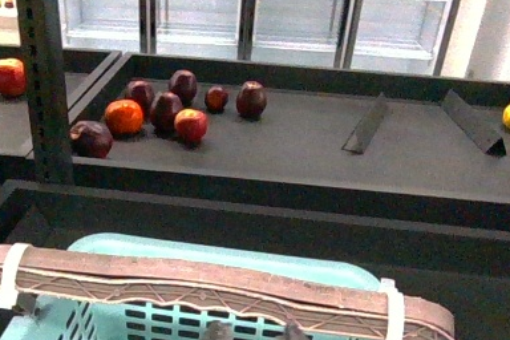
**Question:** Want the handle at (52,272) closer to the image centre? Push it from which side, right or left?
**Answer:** left

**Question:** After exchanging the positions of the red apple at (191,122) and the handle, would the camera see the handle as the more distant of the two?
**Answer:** yes

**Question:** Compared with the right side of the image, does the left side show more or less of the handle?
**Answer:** more

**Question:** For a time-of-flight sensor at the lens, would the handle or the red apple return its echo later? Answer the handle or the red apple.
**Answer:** the red apple

